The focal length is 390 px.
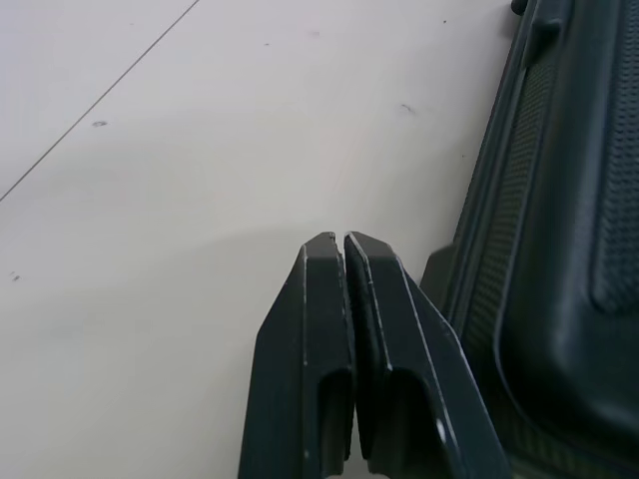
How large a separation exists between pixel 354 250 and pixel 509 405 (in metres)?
0.041

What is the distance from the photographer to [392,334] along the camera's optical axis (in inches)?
2.39

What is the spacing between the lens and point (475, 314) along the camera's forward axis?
84 mm

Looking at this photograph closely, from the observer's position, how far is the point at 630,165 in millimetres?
87

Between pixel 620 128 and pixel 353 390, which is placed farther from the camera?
pixel 620 128

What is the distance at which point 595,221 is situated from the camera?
8.1 cm

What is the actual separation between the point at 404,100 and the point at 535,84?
57mm

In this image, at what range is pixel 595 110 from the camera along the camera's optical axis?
0.099 m

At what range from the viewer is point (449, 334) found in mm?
62

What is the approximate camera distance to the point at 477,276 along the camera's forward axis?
0.298ft

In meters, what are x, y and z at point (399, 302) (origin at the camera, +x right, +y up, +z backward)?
(0.013, -0.011, -0.066)

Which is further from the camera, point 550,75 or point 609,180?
point 550,75

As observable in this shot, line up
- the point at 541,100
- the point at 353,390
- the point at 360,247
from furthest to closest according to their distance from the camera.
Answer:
the point at 541,100 → the point at 360,247 → the point at 353,390

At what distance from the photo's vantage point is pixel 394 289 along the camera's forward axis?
0.223ft

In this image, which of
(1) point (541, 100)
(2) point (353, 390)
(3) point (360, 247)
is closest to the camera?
(2) point (353, 390)

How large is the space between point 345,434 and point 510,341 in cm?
3.6

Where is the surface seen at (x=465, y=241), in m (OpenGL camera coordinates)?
(0.038, -0.001, -0.102)

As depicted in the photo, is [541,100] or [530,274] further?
[541,100]

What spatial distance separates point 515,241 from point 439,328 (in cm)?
3.7

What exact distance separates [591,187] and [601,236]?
12 millimetres

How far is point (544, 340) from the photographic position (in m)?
0.069

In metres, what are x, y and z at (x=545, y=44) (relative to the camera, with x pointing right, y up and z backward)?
(0.080, 0.069, -0.137)

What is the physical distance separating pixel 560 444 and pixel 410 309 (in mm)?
37
